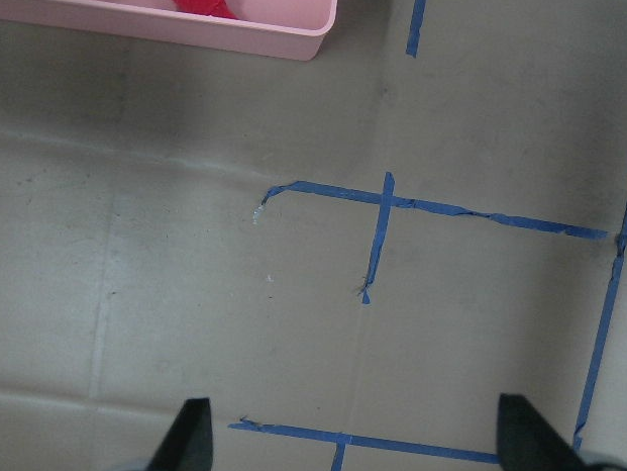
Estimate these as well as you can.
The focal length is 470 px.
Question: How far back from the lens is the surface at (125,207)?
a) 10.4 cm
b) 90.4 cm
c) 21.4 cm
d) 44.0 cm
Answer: d) 44.0 cm

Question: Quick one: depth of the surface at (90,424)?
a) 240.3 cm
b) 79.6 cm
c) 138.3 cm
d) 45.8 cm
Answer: d) 45.8 cm

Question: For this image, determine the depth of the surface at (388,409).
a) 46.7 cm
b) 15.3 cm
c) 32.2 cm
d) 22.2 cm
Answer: a) 46.7 cm

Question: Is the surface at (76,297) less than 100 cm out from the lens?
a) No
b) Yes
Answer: b) Yes

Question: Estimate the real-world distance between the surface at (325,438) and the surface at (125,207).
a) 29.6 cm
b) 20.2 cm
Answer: a) 29.6 cm

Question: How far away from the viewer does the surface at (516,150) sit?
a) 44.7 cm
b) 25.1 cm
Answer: a) 44.7 cm

